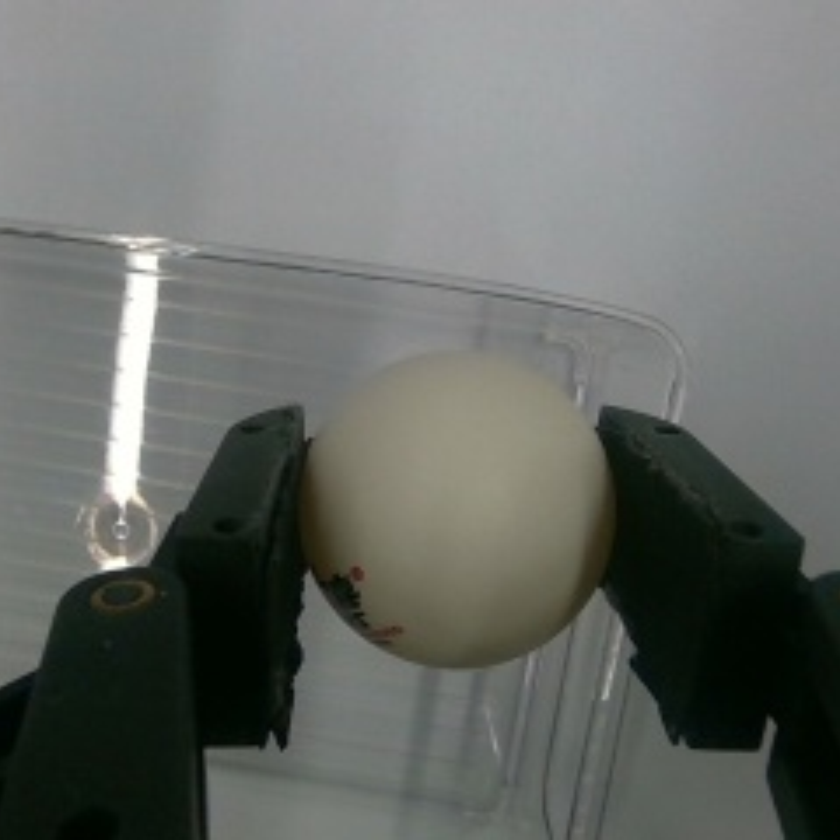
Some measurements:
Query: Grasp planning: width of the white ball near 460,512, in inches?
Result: about 1.3 inches
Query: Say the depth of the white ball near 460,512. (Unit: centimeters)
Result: about 7.4 centimeters
